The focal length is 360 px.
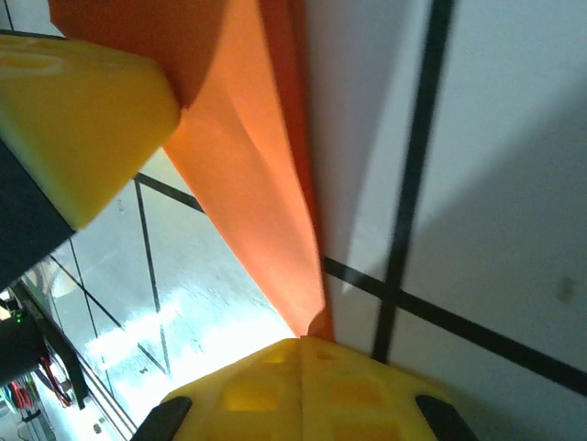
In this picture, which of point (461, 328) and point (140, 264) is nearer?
point (461, 328)

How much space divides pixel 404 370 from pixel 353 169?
0.140 feet

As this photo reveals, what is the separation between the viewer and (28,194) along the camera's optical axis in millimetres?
75

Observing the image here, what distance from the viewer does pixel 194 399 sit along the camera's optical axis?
0.210 ft

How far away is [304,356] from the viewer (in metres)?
0.08

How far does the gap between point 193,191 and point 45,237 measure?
3.8 centimetres

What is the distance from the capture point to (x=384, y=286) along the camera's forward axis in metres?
0.07

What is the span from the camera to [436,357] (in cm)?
6.8

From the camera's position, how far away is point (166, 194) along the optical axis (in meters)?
0.12

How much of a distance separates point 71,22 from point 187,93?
0.05 m

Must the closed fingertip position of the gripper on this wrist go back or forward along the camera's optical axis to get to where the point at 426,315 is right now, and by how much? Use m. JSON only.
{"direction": "back", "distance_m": 0.026}

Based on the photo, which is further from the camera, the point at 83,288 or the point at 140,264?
the point at 83,288

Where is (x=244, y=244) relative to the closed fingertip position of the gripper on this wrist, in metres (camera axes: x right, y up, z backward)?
(-0.015, 0.029, -0.002)

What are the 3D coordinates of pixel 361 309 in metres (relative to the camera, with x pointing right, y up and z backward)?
(0.015, -0.018, -0.077)

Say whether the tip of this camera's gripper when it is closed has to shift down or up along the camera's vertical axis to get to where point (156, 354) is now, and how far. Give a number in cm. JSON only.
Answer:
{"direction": "down", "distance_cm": 2.9}

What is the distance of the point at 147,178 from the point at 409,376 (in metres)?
0.10

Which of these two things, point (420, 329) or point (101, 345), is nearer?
point (420, 329)

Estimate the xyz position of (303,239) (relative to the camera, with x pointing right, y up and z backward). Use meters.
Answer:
(0.002, -0.003, -0.080)

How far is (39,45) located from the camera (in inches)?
3.58

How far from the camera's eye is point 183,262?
12.6cm

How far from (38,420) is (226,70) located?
1459 millimetres

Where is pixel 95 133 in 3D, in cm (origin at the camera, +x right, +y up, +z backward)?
(-4.3, 2.0, -7.8)

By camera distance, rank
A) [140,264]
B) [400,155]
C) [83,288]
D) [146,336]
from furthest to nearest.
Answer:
1. [83,288]
2. [146,336]
3. [140,264]
4. [400,155]

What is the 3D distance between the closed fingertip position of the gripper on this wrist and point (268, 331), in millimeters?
15

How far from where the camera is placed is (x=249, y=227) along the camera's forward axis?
0.09 m

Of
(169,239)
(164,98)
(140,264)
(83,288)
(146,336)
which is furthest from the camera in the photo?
(83,288)
